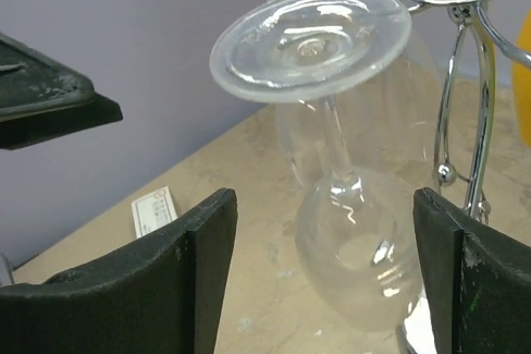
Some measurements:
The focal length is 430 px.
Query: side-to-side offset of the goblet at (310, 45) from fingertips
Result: 0.005 m left
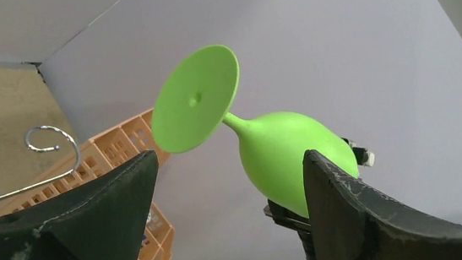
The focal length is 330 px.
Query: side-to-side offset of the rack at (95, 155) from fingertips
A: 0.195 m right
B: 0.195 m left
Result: B
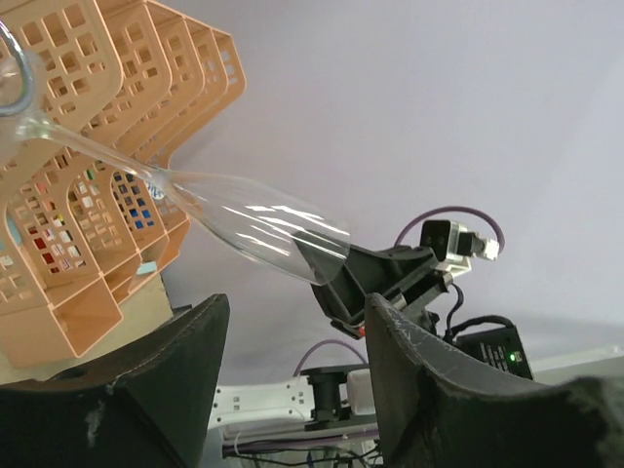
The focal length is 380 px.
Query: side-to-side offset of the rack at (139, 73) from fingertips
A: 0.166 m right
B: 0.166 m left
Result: B
